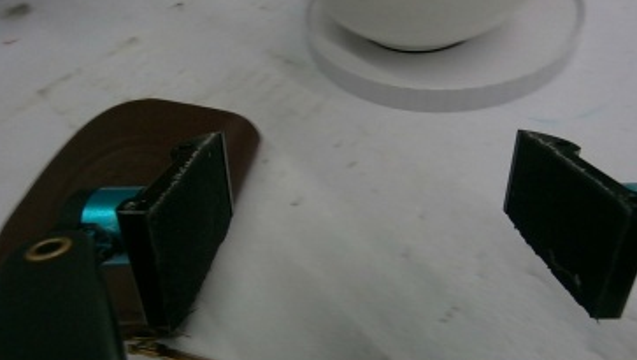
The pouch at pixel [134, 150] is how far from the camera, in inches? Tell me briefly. Roughly 7.6 inches from the viewpoint.
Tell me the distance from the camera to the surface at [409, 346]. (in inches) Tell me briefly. About 5.2 inches.
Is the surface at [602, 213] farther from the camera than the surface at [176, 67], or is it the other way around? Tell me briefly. Probably the surface at [176, 67].
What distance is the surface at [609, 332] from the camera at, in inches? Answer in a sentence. That's 4.8 inches.
